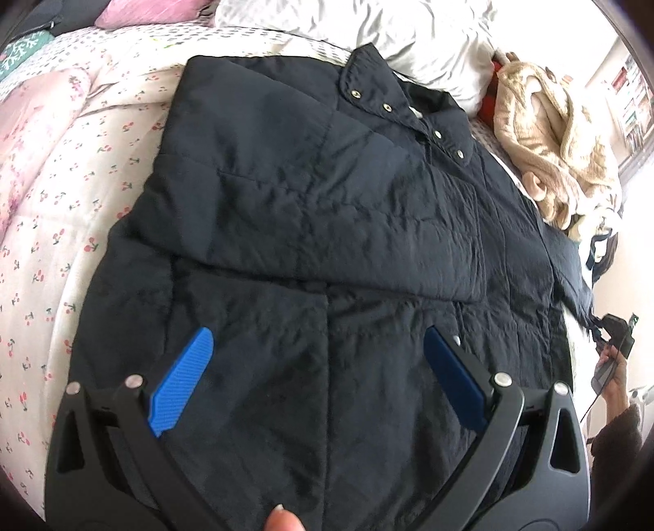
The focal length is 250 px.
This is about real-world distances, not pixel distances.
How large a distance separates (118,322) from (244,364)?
0.087 metres

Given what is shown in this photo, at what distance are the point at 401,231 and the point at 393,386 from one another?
5.26 inches

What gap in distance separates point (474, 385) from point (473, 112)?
848 millimetres

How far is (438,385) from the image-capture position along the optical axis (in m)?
0.175

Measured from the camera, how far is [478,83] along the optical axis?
19.59 inches

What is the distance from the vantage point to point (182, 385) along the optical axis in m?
0.075

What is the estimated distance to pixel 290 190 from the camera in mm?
191

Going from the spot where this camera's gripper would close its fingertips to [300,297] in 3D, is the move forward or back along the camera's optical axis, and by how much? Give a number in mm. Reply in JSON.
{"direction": "forward", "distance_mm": 42}

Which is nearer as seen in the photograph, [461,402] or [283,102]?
[461,402]

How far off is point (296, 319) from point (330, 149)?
0.497 ft

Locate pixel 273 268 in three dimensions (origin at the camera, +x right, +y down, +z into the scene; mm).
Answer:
(-31, 7, 171)

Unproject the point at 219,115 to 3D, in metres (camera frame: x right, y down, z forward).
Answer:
(-0.084, -0.123, 0.178)

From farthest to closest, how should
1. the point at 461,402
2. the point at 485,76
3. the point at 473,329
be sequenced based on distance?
the point at 485,76
the point at 473,329
the point at 461,402

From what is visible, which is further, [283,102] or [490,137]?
[490,137]

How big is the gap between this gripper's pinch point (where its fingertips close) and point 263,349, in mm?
45

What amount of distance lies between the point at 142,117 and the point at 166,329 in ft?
0.789

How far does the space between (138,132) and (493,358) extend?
452 mm

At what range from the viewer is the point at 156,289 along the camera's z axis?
139mm

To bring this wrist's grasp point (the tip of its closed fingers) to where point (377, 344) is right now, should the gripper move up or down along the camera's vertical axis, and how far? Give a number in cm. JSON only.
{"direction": "down", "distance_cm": 2.9}

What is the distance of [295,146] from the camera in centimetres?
20.2

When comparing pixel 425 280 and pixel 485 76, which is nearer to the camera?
pixel 425 280

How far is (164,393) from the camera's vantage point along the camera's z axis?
6.2 centimetres

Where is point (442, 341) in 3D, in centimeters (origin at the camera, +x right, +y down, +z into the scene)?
(5.3, 3.5, 9.4)

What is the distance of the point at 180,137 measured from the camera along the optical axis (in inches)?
6.50

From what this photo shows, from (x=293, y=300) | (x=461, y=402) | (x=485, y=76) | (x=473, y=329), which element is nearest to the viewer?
(x=461, y=402)

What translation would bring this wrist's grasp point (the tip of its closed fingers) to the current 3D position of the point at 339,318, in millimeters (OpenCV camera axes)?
(16, 8, 46)

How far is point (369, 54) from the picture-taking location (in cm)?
28.0
